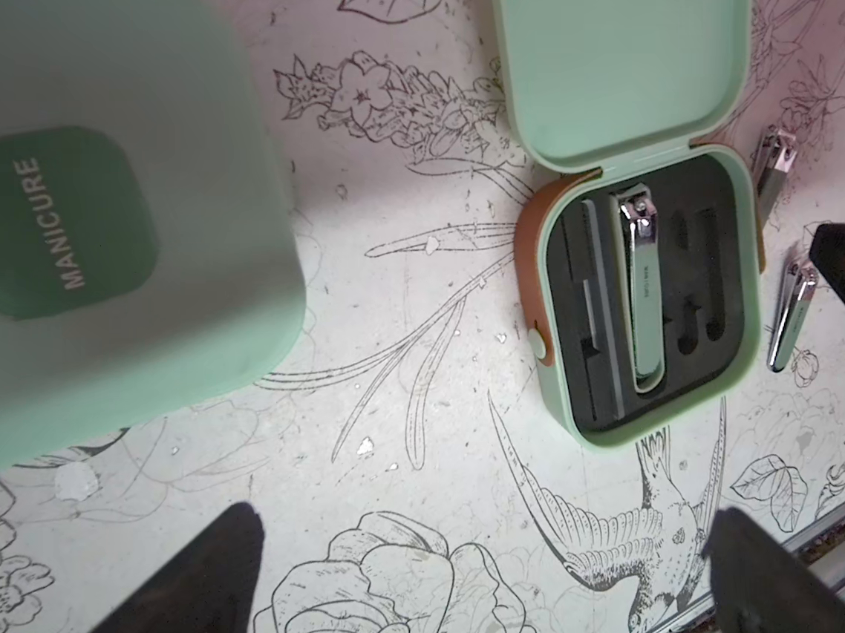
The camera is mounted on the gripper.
To open up the sideways distance to the hinge at (708, 146), should the arm shift left or right as seen by the wrist camera?
=> left
If the image were mirrored left to right before planning, on which side, left or right, would the hinge at (708, 146) appear?
=> left
